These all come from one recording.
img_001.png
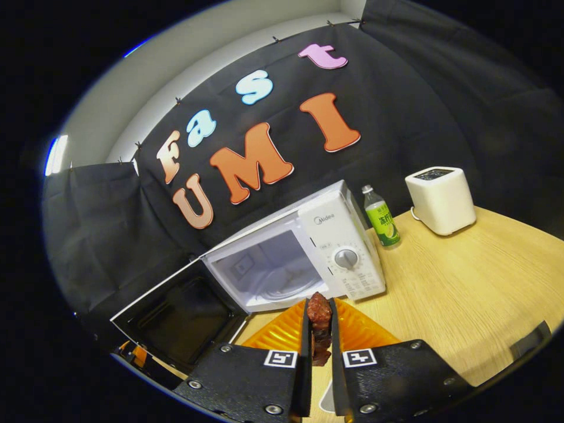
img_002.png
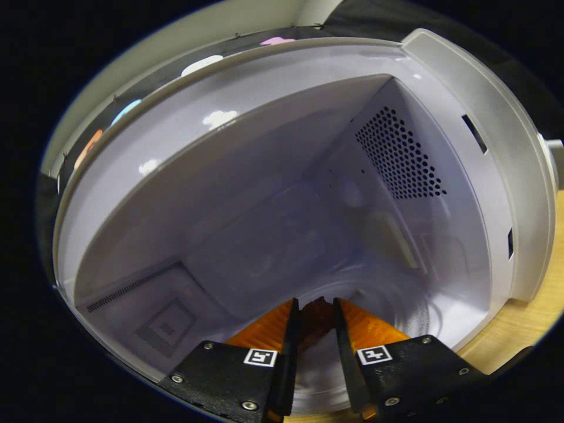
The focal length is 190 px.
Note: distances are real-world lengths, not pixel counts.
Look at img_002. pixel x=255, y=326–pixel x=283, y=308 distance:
0.03m
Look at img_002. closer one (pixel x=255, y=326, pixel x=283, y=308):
Pixel x=255, y=326
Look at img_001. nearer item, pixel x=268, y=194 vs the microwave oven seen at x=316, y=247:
The microwave oven seen at x=316, y=247
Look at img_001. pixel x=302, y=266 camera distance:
0.55m
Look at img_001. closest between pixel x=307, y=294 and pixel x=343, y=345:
Pixel x=343, y=345
